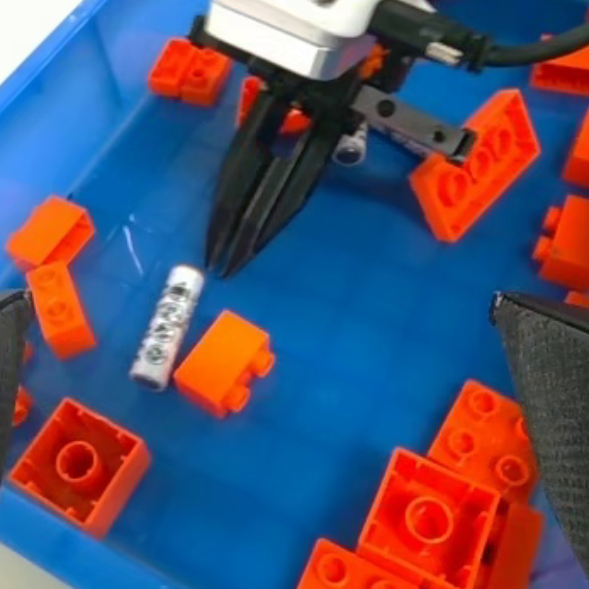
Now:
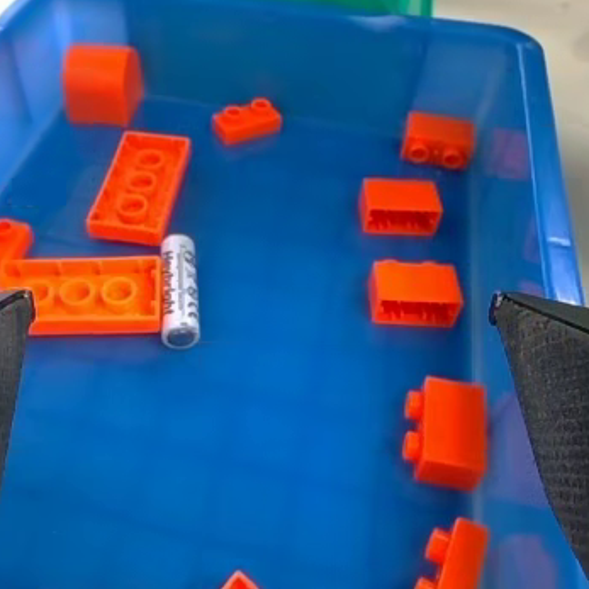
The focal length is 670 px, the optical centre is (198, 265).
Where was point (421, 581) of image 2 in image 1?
hidden
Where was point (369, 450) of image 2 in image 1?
[497, 262]
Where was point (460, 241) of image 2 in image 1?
out of view
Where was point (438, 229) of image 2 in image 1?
out of view
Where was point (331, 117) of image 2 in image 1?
out of view
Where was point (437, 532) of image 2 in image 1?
hidden
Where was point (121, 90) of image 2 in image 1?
out of view
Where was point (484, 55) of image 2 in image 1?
out of view
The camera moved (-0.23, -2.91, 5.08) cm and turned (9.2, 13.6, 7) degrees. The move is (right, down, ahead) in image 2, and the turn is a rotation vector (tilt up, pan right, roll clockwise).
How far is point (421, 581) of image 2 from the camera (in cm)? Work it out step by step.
Match in image 1: hidden, so can't triangulate
Depth: about 17.8 cm
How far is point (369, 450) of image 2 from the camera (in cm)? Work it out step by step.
Match in image 1: (497, 262)
Lens distortion: small
Without the rotation = (497, 262) rotated by (-9.2, -13.6, -7) degrees = (327, 342)
Parallax in y = 342 - 450 = -108 px
Pixels from centre = 342 - 265 = 77 px
Depth = (focal length * move down - pixels from centre * move ahead) / parallax = (670 * (-2.91) - 77 * 5.08) / (-108) = (-1949.7 - 391.16) / (-108) = -2340.86 / (-108) = 21.7 cm
